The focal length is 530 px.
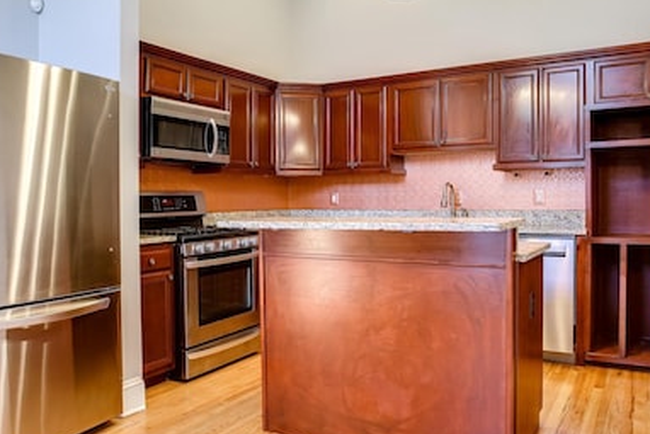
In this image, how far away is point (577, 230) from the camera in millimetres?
3892

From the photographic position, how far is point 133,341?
10.6 feet

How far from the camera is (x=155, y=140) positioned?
3790 millimetres

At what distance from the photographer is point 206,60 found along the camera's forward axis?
4615 mm

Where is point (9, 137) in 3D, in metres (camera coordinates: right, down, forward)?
(-1.42, -0.37, 2.50)

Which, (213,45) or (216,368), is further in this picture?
(213,45)

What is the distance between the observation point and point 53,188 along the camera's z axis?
106 inches

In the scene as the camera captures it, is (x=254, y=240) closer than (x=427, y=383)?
No

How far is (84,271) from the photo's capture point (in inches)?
111

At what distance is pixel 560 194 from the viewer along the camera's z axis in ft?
14.0

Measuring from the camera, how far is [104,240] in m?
2.93

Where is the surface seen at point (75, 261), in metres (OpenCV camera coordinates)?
(-1.24, 0.22, 2.79)

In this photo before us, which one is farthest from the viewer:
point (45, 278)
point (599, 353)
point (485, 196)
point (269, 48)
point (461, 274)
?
point (269, 48)

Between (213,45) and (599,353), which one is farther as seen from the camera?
(213,45)

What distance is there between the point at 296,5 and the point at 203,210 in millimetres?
2593

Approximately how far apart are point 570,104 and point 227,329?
3118 mm

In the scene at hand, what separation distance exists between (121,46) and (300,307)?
1.79 meters

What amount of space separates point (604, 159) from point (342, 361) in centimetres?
282

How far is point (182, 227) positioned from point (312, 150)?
1.48 metres

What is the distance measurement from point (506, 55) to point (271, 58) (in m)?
2.40

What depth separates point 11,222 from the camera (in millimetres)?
2529

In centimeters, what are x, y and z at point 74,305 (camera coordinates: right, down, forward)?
(-123, 43, 276)

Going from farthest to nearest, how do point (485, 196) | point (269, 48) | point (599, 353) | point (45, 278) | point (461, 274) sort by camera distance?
point (269, 48) > point (485, 196) > point (599, 353) > point (45, 278) > point (461, 274)
